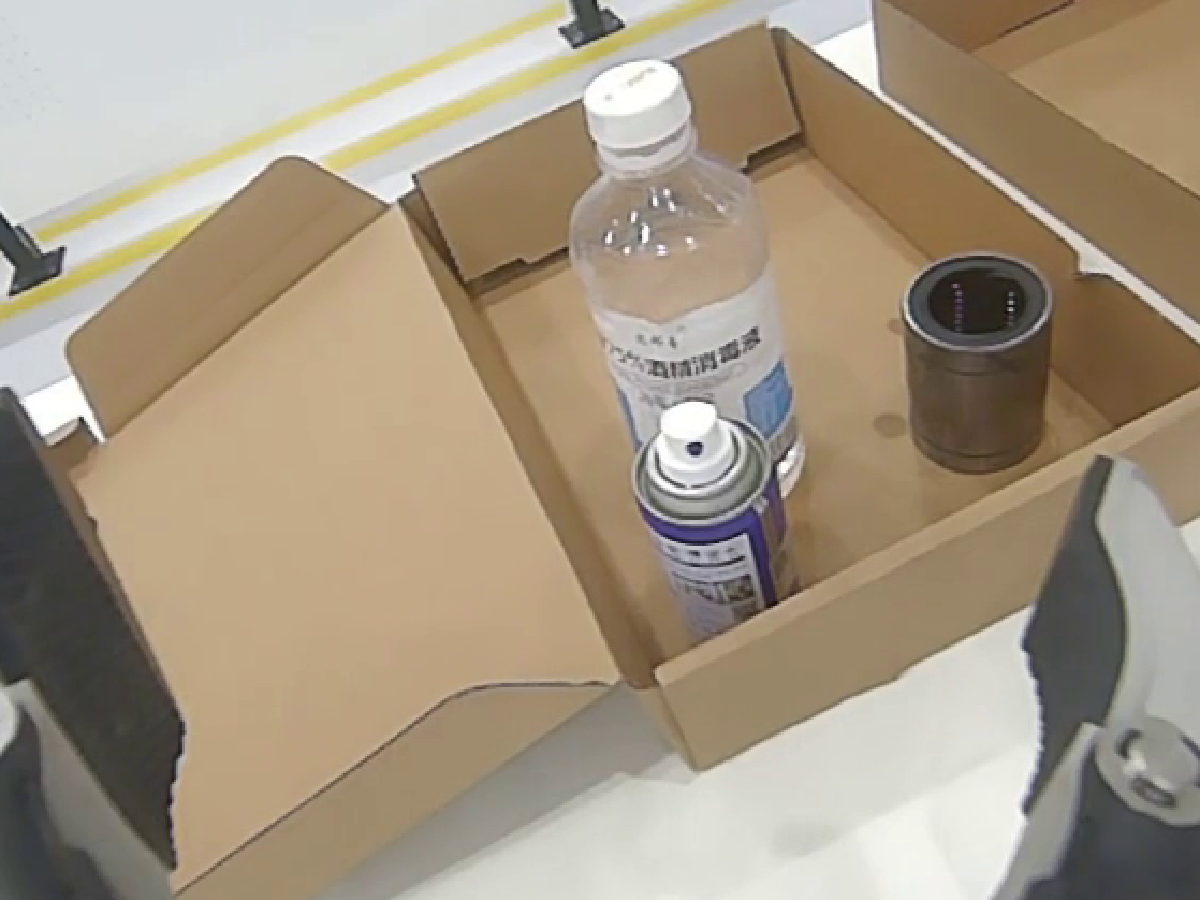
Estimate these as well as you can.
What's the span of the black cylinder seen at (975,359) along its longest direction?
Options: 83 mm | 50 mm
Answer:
83 mm
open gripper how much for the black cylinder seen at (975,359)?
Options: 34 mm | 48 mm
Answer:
48 mm
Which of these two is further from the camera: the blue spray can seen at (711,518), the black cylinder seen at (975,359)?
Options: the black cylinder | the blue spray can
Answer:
the black cylinder
